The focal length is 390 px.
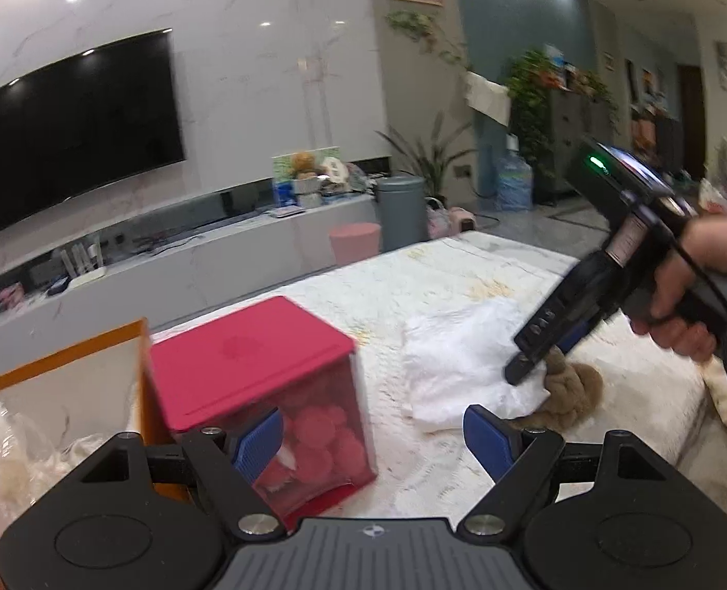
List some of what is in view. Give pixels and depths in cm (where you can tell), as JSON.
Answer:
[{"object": "red box", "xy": [253, 357], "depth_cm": 21.4}, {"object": "pink stool", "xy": [353, 239], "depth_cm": 153.9}, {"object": "white cloth", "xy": [459, 357], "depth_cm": 28.3}, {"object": "orange open box", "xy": [60, 368], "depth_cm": 27.5}, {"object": "plush toy", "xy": [575, 387]}, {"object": "grey bin", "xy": [399, 213], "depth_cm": 179.3}]

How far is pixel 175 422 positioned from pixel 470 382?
20.3 centimetres

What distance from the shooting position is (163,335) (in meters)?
0.533

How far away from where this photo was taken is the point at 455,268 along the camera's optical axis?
616mm

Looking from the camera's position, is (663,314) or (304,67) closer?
(663,314)

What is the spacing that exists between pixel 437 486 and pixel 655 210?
0.761 ft

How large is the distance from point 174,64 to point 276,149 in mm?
708

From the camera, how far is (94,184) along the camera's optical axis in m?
1.351

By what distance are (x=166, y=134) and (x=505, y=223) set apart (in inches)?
78.04

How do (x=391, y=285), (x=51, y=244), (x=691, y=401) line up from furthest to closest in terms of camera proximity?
(x=51, y=244), (x=391, y=285), (x=691, y=401)

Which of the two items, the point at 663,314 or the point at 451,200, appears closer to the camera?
the point at 663,314

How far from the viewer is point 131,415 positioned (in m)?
0.325

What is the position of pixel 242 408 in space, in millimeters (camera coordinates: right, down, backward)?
(-61, 56, -181)

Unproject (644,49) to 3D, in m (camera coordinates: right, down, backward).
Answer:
(3.789, -3.480, -3.396)

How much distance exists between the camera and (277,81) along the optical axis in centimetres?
171.6

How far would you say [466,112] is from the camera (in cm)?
235.3

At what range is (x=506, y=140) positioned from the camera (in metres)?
2.513

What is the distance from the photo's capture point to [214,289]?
1.638 metres
